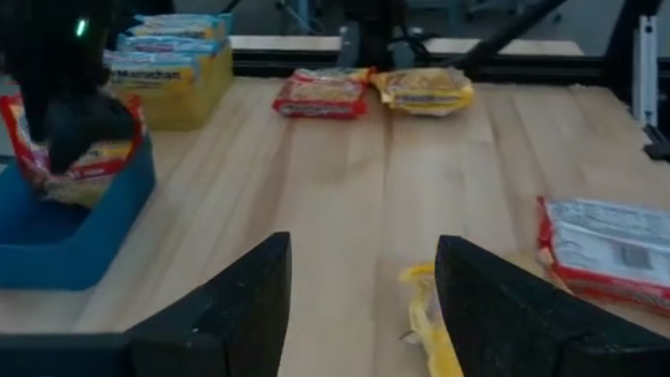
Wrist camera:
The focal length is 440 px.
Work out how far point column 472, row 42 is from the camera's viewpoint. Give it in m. 0.810 meters.
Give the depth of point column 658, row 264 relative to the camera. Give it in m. 0.364 meters.
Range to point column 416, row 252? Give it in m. 0.423 meters.
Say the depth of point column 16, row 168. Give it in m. 0.454 meters.
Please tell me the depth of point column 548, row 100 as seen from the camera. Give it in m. 0.653 meters.
